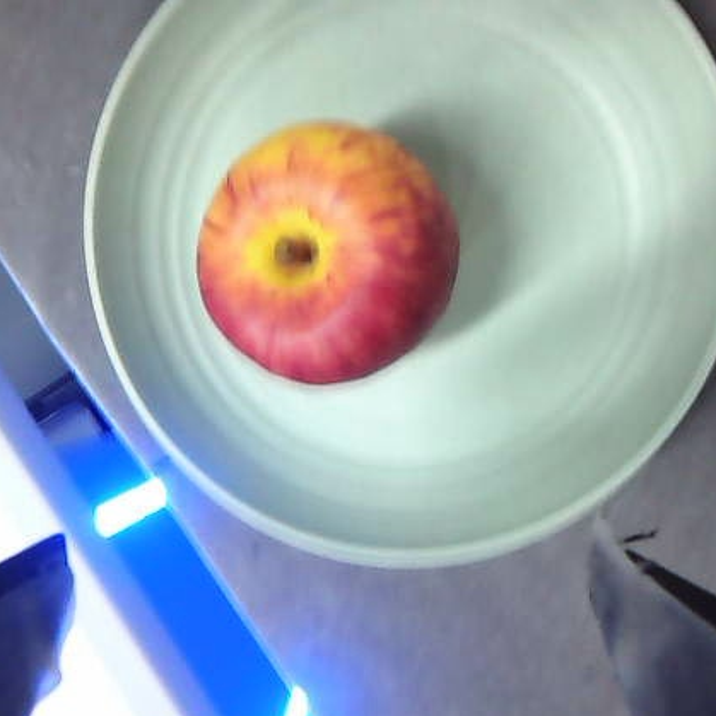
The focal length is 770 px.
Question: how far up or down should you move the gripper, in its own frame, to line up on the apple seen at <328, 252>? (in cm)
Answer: up: 3.9 centimeters

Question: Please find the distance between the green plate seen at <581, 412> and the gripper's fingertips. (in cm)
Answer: roughly 14.2 centimeters

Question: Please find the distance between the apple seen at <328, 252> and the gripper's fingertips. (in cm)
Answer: roughly 9.0 centimeters

